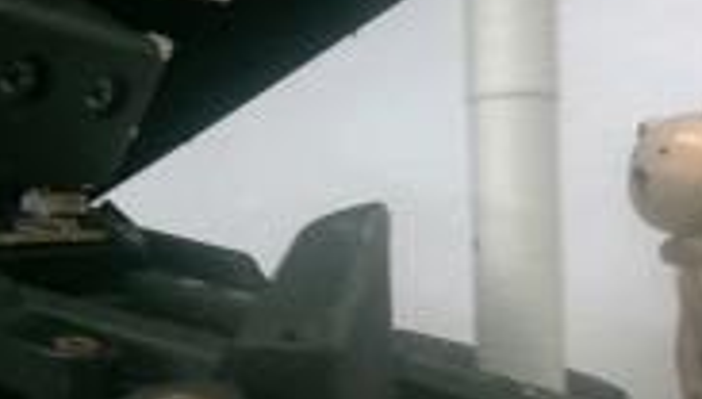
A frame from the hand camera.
From where the camera sits, does the spot at pixel (331, 347) lie nearer than the spot at pixel (28, 320)?
=> yes
Estimate how far from the lens the spot at pixel (423, 389) is. (Unit: centimeters)
=> around 10.5 cm
Along the viewing direction, how far away is the spot at pixel (140, 193)? (Unit: centimeters)
=> around 46.7 cm
How far back from the lens is the spot at pixel (431, 151)? (Unit: centimeters)
=> around 39.0 cm
Need depth of the spot at pixel (251, 358) from the camera. (Unit: centimeters)
=> around 7.5 cm
Distance of the spot at pixel (9, 324) from the lens? (Unit: centimeters)
=> around 11.4 cm
